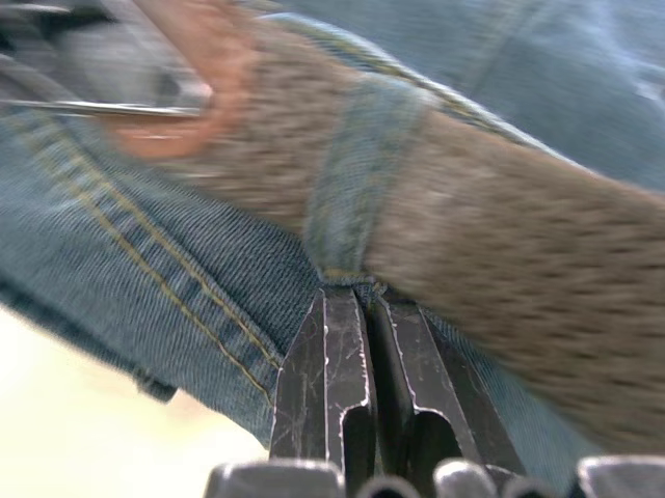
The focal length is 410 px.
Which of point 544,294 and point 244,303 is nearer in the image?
point 544,294

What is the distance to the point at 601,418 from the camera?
7.1cm

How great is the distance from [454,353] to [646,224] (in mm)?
41

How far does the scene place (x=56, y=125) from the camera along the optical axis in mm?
115

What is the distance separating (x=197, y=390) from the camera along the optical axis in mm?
108

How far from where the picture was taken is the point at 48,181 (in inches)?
4.48

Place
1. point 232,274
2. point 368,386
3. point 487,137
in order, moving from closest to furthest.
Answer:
point 368,386 → point 487,137 → point 232,274

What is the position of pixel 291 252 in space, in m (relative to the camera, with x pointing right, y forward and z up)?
(-0.011, 0.105, -0.001)

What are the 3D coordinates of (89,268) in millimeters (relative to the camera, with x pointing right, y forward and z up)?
(-65, 108, -6)

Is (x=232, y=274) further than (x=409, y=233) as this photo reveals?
Yes

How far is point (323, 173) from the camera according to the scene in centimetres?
8.8

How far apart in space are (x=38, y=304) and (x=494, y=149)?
0.128 metres

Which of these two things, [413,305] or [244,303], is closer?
[413,305]

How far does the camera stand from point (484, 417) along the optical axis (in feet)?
0.198

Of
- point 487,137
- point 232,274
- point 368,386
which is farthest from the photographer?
point 232,274

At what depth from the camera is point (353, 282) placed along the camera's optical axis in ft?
0.292

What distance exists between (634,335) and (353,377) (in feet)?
0.163

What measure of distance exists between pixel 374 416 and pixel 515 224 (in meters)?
0.043

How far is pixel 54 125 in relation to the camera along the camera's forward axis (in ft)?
0.378

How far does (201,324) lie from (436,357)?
6.1 cm

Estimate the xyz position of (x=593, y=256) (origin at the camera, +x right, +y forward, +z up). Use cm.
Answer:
(4.7, 7.4, -0.2)

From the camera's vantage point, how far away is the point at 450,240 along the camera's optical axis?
7.9cm
